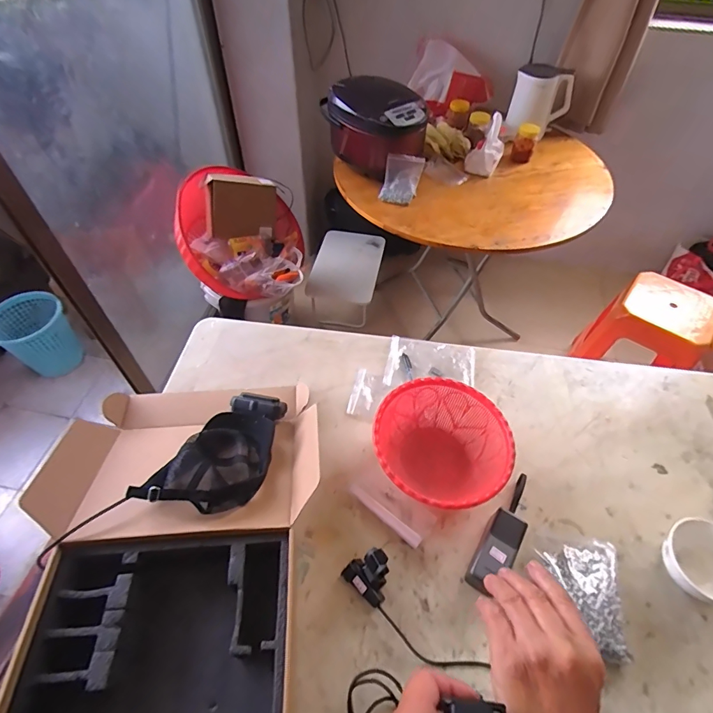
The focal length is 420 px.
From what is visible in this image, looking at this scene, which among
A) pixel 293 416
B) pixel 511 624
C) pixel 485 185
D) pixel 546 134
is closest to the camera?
pixel 511 624

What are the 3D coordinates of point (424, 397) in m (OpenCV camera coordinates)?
(0.140, 0.085, 0.871)

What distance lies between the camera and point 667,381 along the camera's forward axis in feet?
3.232

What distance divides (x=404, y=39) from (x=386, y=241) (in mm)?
771

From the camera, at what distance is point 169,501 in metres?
0.686

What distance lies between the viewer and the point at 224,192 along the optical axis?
1.518 meters

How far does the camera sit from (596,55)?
142.4cm

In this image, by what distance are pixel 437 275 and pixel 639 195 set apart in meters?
0.884

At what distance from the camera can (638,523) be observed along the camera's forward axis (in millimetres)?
782

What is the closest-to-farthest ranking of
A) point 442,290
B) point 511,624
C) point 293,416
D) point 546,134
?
point 511,624, point 293,416, point 546,134, point 442,290

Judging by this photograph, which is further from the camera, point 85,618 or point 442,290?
point 442,290

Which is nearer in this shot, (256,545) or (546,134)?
(256,545)

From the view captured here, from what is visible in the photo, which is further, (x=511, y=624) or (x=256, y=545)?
(x=256, y=545)

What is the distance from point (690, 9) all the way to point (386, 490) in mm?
1913

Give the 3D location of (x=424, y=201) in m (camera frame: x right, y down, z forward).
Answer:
(0.215, -0.491, 1.338)

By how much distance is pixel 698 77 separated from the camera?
5.100 ft

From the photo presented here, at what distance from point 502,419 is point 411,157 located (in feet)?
2.930

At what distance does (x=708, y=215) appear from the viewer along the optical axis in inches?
72.65

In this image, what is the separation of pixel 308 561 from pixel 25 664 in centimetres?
39.1

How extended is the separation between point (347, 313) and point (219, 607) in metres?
1.419

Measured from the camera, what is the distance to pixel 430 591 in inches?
27.55

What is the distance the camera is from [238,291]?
152.2 centimetres

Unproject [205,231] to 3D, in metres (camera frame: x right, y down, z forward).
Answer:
(-0.565, -0.469, 1.586)
